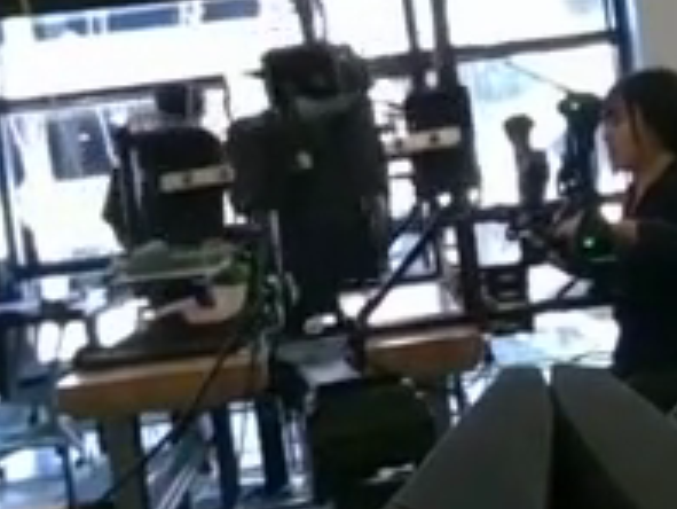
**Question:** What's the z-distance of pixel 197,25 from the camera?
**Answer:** 15.0 feet

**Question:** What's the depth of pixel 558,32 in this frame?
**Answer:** 14.6 feet

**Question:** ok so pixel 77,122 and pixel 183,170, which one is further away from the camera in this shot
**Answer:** Pixel 77,122

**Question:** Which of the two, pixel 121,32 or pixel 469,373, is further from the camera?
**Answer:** Pixel 121,32

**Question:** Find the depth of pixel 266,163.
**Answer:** 2.0 feet

